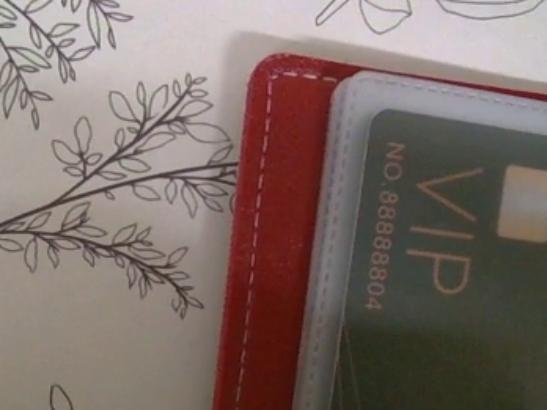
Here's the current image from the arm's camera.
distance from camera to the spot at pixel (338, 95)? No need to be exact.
Close to 0.09 m.
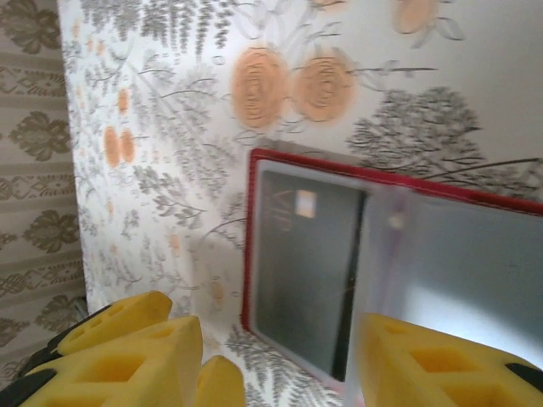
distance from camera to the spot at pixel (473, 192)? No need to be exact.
Close to 0.10 m.
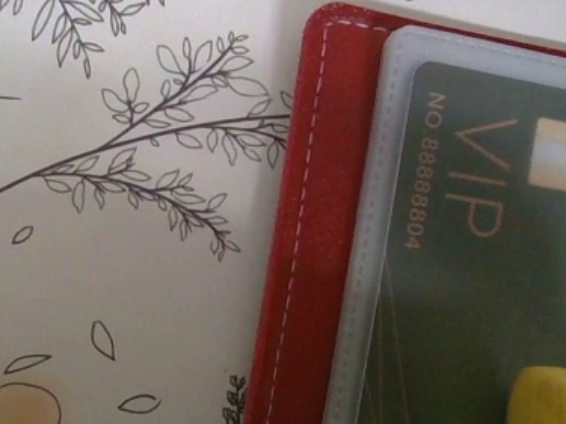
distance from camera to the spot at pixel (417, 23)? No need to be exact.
Close to 0.11 m.
